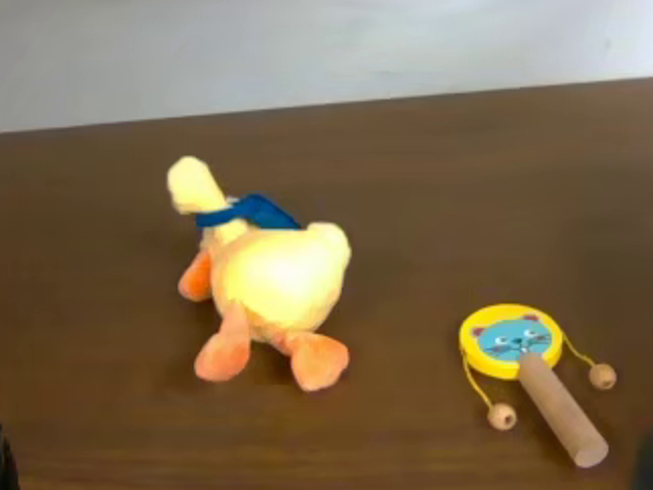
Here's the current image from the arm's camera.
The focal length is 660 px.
<question>Is the end effector positioned to the left of the yellow plush duck at pixel 269,270? True or false?</question>
<answer>false</answer>
<question>If the gripper were moved 100 mm forward, would its fingertips stop short of the yellow plush duck at pixel 269,270? True or false?</question>
<answer>true</answer>
